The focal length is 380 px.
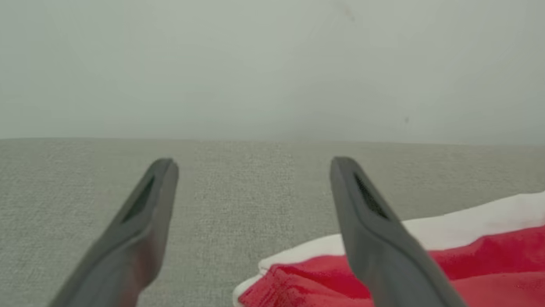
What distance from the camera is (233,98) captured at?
2.066 feet

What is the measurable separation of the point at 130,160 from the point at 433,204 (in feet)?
0.838

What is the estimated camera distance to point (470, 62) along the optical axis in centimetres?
62.1

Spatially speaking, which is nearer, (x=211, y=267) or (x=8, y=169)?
(x=211, y=267)

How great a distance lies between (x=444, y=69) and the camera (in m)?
0.626

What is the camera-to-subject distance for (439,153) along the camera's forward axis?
0.386 metres

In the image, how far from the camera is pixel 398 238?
80 mm

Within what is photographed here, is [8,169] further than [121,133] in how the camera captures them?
No

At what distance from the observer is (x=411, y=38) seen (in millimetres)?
595

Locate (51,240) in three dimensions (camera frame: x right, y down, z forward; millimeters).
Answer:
(-146, 58, 245)

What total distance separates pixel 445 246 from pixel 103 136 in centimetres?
57.3

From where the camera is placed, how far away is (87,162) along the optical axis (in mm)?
338

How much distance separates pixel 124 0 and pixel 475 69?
0.556m

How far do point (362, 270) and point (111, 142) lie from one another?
1.148 feet

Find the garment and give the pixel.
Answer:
(525,294)

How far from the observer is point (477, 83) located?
0.642 meters

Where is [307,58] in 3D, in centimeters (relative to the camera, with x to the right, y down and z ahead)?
(5.6, -14.9, 60.2)

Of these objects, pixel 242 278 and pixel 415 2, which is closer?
pixel 242 278
